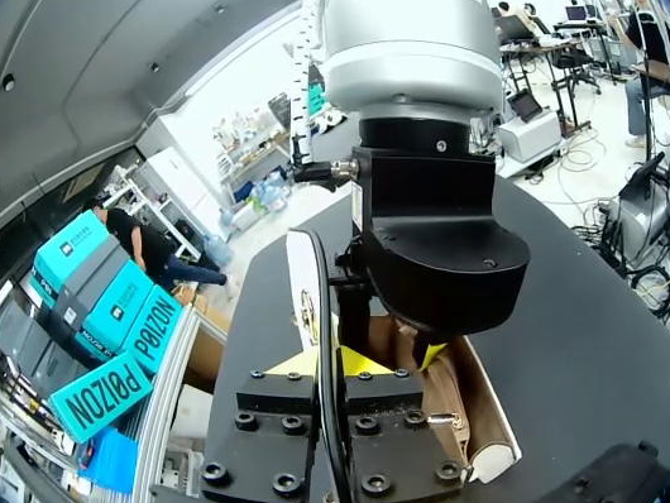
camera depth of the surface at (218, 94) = 422.5 cm.
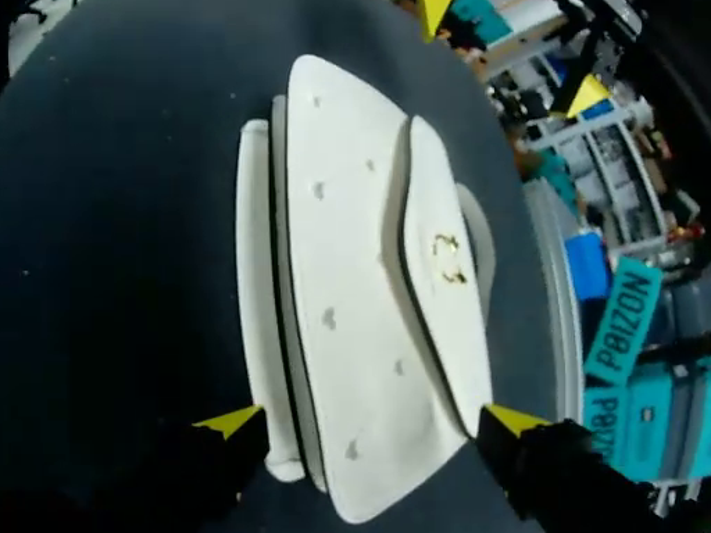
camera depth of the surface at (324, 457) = 7.7 cm.
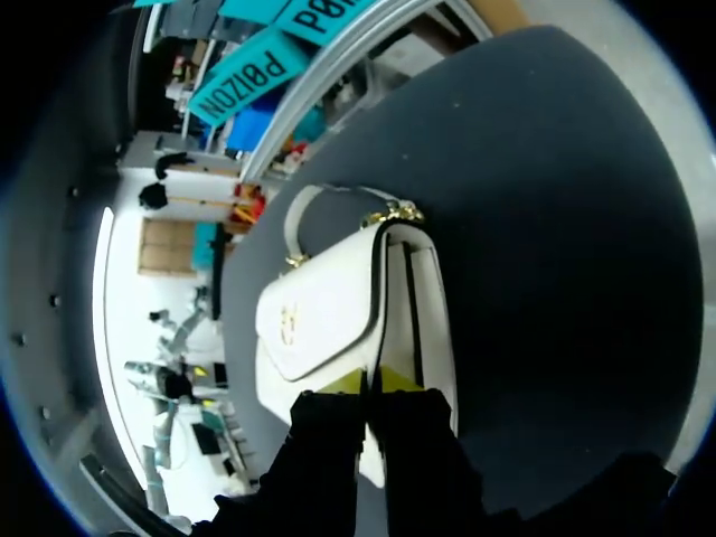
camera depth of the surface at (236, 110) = 47.7 cm.
